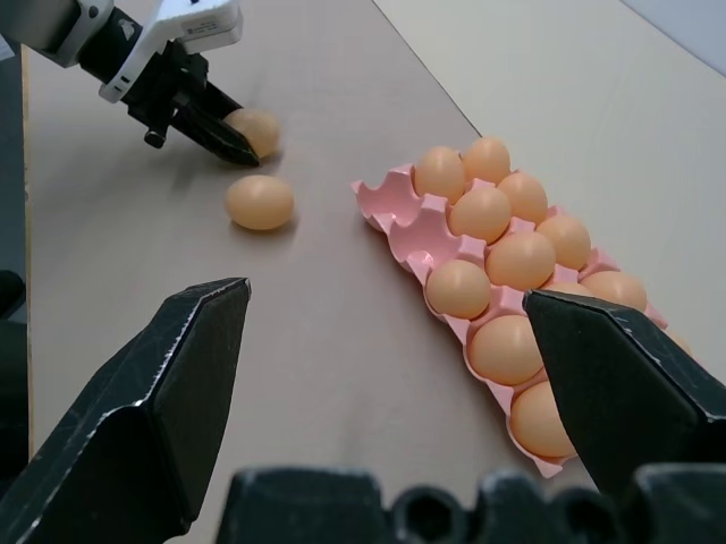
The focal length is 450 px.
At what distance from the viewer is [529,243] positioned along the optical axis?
290 mm

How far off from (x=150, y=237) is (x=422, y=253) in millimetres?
194

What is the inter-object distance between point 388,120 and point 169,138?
0.199 meters

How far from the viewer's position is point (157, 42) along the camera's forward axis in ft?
0.945

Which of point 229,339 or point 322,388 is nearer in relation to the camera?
point 229,339

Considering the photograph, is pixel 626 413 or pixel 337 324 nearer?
pixel 626 413

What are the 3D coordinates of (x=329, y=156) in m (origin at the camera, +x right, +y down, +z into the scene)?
(-0.023, -0.099, 0.390)

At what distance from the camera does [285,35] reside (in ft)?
1.644

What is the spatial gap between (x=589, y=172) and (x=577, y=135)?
59 mm

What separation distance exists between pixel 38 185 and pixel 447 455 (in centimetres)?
34.5

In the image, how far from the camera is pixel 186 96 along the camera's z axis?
1.060 feet

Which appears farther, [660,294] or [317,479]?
[660,294]

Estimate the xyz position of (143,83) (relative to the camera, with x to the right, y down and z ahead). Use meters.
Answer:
(-0.147, -0.130, 0.308)

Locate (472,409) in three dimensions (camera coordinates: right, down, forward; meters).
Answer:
(0.071, 0.085, 0.274)

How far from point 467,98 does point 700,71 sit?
1.149ft

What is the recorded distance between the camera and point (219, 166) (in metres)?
0.367

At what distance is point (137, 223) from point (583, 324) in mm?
317

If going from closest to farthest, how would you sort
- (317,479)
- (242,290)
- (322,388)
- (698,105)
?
(317,479) → (242,290) → (322,388) → (698,105)

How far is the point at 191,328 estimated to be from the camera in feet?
0.226

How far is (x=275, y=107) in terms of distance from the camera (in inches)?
16.58

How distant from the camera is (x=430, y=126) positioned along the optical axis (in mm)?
436

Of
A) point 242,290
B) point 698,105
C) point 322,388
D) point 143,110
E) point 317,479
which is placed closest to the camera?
point 317,479

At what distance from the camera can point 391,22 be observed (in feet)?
1.806
